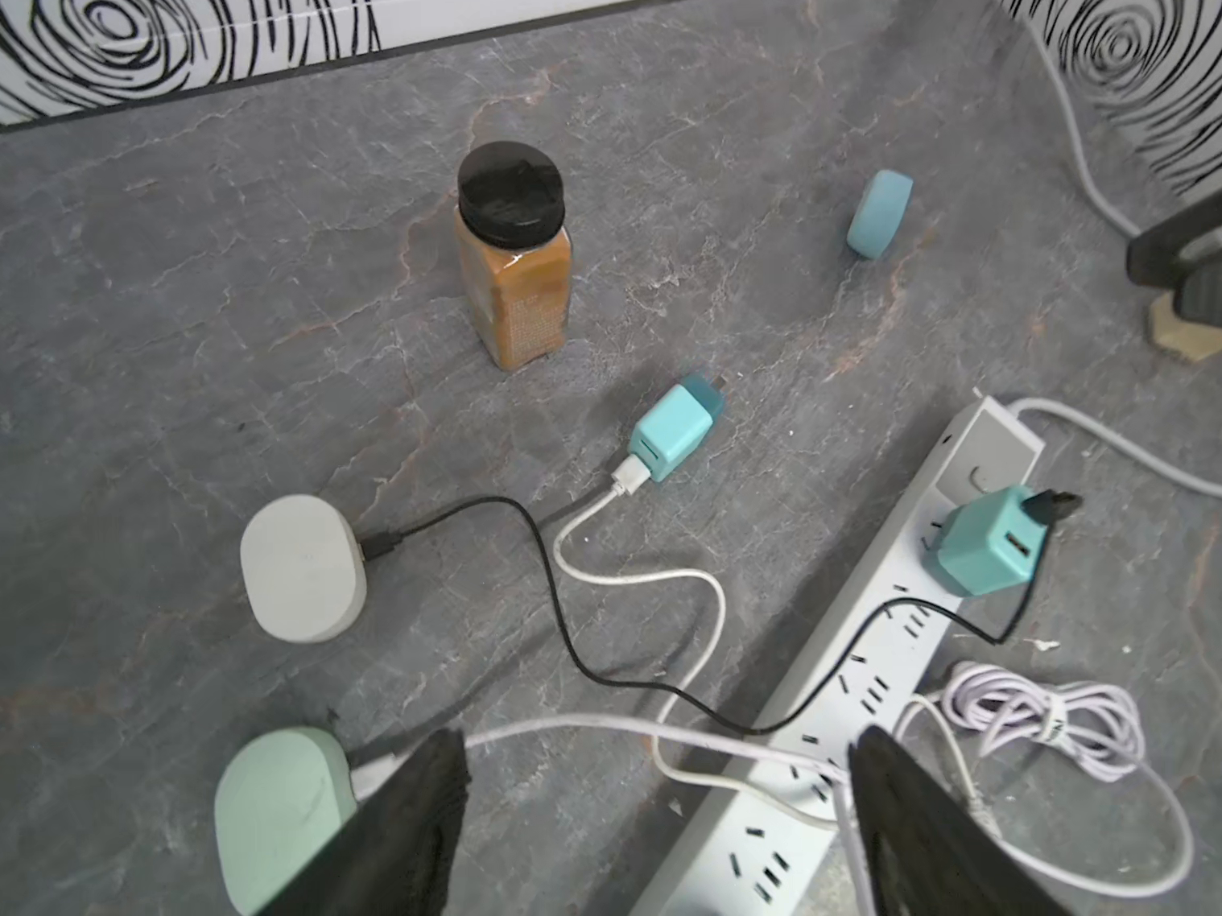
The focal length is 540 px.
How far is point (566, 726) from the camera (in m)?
0.249
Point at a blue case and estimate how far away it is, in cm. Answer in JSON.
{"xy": [878, 214], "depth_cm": 36.1}
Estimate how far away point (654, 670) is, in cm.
26.6
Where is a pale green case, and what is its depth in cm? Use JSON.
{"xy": [281, 811], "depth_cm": 19.9}
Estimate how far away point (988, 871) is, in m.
0.062
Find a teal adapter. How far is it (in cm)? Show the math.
Pixel: (984, 548)
Edge pixels: (959, 596), (1028, 487)
Size in pixels = √((1028 − 959)² + (596 − 487)²) = 129 px
True size ≈ 5.8 cm
Depth = focal length × true size ÷ size in pixels = 540 × 5.8 ÷ 129 = 24.3 cm
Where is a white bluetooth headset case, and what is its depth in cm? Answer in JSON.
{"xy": [303, 567], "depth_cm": 22.7}
